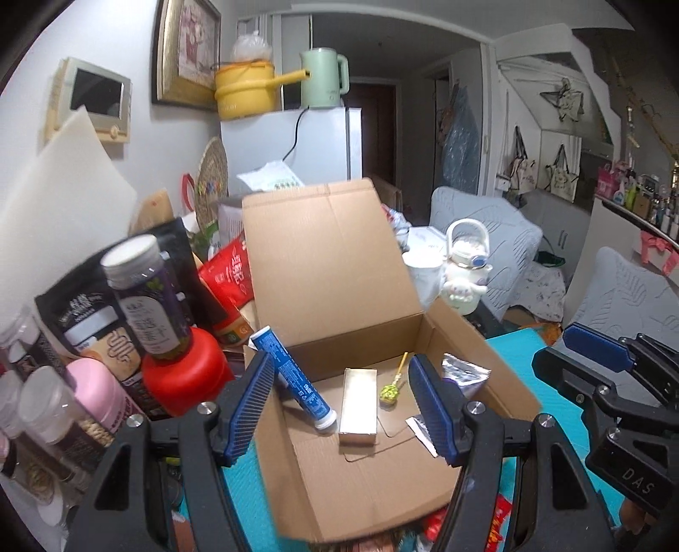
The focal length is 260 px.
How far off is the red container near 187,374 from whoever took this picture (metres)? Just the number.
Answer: 0.212
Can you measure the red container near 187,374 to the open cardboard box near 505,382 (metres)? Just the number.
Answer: 0.333
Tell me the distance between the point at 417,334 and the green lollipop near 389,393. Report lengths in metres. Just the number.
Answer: 0.111
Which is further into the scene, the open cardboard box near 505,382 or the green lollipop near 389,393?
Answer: green lollipop
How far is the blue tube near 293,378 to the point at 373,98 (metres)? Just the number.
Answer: 3.822
